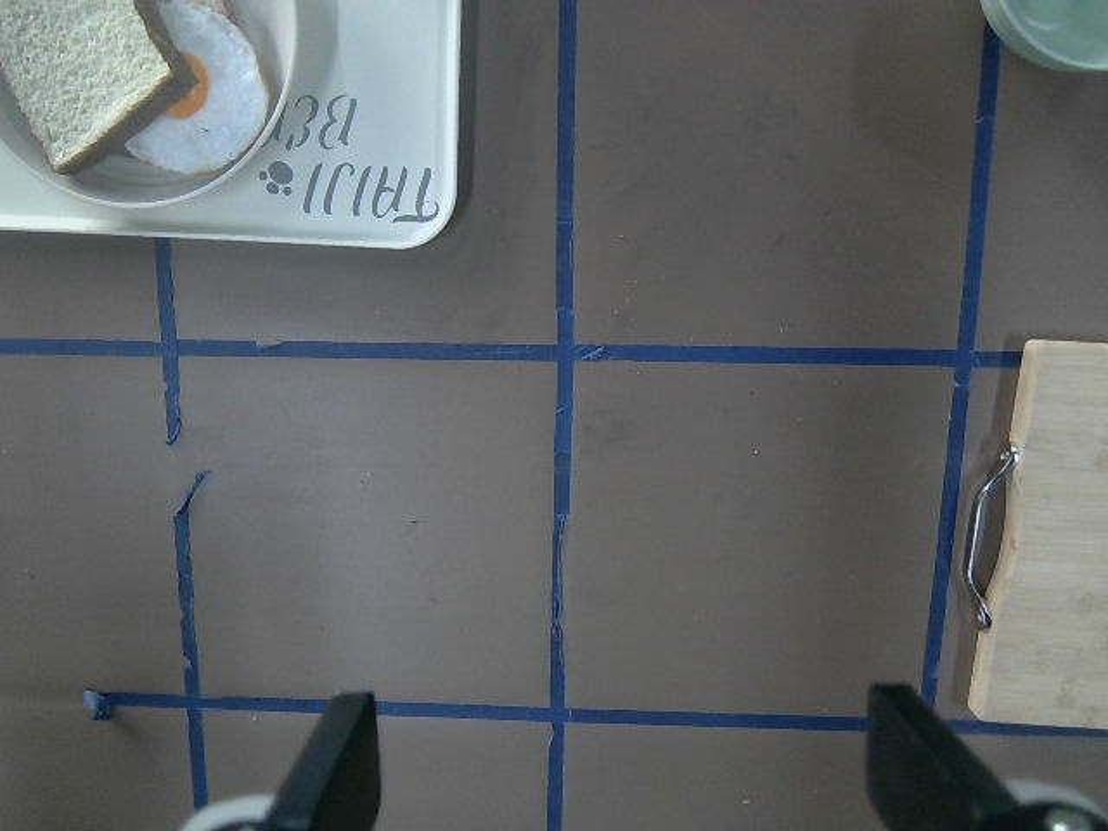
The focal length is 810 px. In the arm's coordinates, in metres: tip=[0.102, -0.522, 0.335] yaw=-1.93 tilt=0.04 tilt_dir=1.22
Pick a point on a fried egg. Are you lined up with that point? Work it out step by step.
Fried egg: at (213, 125)
Spot straight below the gripper: (602, 447)
Error right in the picture ≈ -0.222 m
Error up in the picture ≈ 0.196 m
Picture right, in the arm's axes = (cos(yaw), sin(yaw)) = (cos(-1.93), sin(-1.93)) = (-0.352, -0.936)
Picture up, in the arm's axes = (-sin(yaw), cos(yaw)) = (0.936, -0.352)
Move = error right × picture right + error up × picture up = -0.222 × (-0.352, -0.936) + 0.196 × (0.936, -0.352) = (0.262, 0.139) m
Target = tip + move = (0.102, -0.522) + (0.262, 0.139) = (0.364, -0.383) m
Length of the move = √(0.262² + 0.139²) = 0.297 m
Lined up (within 0.02 m)? 0.297 ≥ 0.02, so no
